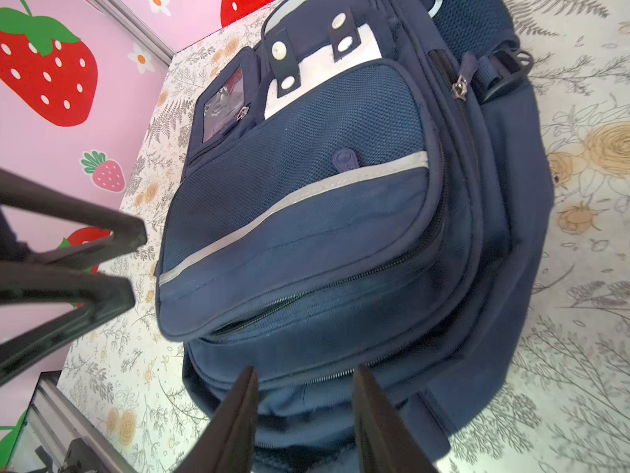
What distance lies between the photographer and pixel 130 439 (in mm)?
345

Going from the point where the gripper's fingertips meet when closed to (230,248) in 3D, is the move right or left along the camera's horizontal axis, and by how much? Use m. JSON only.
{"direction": "left", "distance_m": 0.057}

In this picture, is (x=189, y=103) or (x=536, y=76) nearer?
(x=536, y=76)

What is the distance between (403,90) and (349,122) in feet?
0.125

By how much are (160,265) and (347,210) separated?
17.8 cm

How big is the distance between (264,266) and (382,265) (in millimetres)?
75

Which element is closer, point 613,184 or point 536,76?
point 613,184

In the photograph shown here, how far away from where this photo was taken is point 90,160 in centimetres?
55.2

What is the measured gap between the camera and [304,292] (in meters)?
0.147

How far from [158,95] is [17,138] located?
0.305 meters

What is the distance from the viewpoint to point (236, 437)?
2.71 inches

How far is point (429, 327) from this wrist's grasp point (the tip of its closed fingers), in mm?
71

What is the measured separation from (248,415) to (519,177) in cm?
17.1

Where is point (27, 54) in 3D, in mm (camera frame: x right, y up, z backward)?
(-533, 316, -462)

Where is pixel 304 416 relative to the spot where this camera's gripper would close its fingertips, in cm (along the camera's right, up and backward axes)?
(-0.2, -5.4, -6.8)

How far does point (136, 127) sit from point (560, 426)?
2.700 ft

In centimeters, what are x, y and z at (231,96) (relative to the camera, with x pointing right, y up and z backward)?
(-10.8, 16.9, -33.3)

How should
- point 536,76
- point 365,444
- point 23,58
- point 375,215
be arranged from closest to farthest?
point 365,444 < point 375,215 < point 536,76 < point 23,58

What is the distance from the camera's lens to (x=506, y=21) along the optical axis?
7.47 inches

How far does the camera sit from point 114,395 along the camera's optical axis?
1.263 feet

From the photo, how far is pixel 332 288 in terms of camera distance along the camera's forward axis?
0.470 feet

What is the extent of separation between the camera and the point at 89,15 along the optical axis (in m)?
0.536

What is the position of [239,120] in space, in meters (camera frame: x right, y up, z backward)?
(-0.082, 0.117, -0.280)

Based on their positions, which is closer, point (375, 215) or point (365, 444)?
point (365, 444)

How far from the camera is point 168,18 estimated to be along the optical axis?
22.63 inches

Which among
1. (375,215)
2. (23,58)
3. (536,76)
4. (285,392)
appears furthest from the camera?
(23,58)

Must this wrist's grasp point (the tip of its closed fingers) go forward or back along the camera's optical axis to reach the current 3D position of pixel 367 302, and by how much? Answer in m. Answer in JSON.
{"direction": "forward", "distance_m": 0.044}
